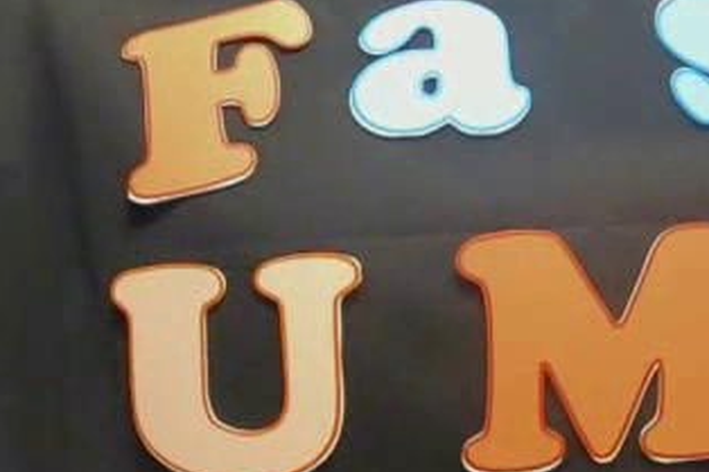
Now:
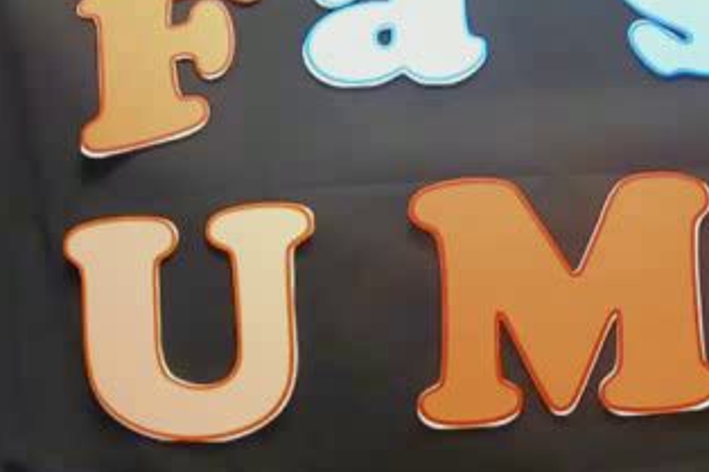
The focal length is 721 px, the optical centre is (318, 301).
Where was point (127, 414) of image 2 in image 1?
[174, 458]
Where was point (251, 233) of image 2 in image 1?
[299, 283]
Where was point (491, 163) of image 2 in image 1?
[536, 214]
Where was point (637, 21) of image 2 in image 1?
[679, 69]
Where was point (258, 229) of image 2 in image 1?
[306, 279]
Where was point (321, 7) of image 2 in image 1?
[367, 54]
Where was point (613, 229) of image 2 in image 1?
[655, 280]
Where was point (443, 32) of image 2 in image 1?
[488, 81]
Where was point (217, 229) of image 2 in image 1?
[265, 278]
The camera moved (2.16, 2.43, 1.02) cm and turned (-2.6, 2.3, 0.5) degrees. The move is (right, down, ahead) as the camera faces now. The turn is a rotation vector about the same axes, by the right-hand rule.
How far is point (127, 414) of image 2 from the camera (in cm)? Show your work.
Match in image 1: (174, 458)
Lens distortion: too large to triangulate
Estimated depth ≈ 83.9 cm
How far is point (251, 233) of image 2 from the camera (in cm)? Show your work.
Match in image 1: (299, 283)
Lens distortion: too large to triangulate
Estimated depth ≈ 82.3 cm
